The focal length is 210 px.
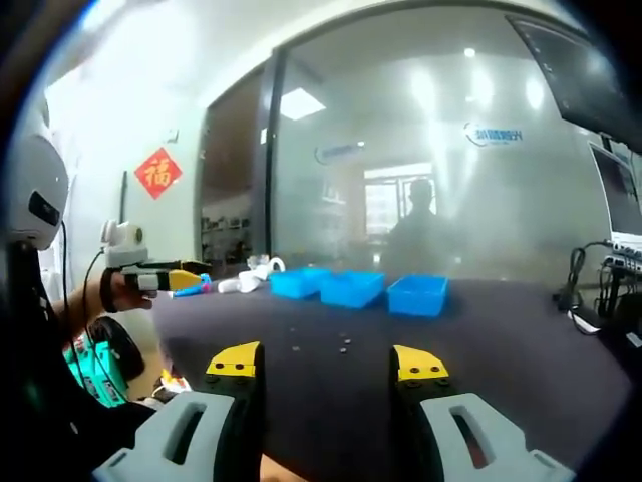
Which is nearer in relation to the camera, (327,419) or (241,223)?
(327,419)

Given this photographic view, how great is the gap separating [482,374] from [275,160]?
117.8cm

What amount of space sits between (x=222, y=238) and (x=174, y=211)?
534 millimetres

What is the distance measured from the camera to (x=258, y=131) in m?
1.049

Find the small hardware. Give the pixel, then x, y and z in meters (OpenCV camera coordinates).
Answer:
(343, 349), at (0.018, 0.148, 0.281)

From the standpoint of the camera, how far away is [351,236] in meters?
0.857

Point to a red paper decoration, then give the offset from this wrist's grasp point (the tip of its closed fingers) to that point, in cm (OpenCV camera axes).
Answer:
(159, 172), offset (-139.8, -66.2, 109.7)

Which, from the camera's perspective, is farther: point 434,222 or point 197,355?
point 434,222

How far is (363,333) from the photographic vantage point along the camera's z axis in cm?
33.1

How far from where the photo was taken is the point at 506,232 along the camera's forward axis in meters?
0.540

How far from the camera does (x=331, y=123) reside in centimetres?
85.5

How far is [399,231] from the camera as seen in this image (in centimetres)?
75.2

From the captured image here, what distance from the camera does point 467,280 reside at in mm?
606

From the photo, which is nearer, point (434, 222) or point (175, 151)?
point (434, 222)

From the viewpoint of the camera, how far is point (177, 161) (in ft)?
4.383

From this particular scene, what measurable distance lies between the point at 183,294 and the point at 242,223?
82.7 centimetres

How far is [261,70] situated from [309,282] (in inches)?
62.61

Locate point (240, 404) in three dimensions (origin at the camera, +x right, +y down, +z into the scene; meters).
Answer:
(-0.030, 0.052, 0.051)

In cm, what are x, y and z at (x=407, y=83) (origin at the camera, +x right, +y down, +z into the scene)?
(32.0, -68.1, 64.9)
